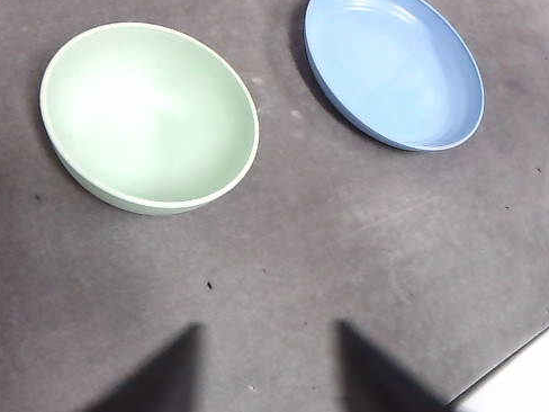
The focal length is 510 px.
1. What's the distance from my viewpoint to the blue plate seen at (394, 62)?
around 0.518 m
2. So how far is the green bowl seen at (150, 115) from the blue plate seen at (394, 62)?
around 0.267 m
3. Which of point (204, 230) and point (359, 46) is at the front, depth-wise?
point (204, 230)
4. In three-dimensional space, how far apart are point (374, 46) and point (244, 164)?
around 0.253 m
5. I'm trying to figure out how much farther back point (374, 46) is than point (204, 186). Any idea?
around 0.177 m
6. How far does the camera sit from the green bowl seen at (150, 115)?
around 0.375 m
